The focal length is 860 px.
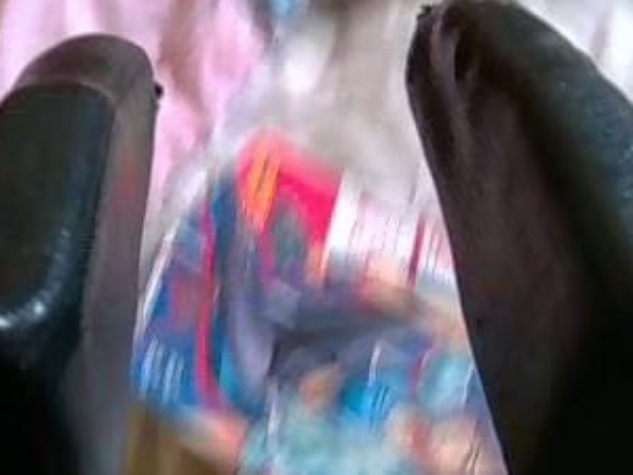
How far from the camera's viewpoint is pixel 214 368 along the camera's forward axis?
37.1 cm

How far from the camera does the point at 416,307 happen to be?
383 millimetres

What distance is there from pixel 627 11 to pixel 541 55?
437 millimetres

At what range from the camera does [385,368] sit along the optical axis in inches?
14.57

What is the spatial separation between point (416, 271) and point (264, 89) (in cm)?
13.5

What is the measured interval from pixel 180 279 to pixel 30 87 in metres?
0.317

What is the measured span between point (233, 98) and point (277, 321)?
0.130m

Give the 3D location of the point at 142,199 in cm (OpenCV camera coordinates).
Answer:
(-1.7, -0.4, 8.3)

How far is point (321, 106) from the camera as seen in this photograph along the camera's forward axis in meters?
0.446

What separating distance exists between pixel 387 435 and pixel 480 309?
0.286 metres

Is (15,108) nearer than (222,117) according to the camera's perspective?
Yes

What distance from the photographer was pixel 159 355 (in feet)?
1.226

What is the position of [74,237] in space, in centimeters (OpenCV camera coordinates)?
(-1.8, 0.0, 6.3)

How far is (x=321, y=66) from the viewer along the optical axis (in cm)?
45.8

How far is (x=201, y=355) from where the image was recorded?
373 mm

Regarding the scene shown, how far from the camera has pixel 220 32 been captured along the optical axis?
440 millimetres

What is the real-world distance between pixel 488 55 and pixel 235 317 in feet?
1.022

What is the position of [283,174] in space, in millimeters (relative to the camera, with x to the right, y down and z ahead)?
(-17, -31, 409)

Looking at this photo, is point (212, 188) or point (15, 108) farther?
point (212, 188)

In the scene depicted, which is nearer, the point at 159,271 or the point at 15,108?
the point at 15,108

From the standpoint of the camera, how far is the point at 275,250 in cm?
39.5
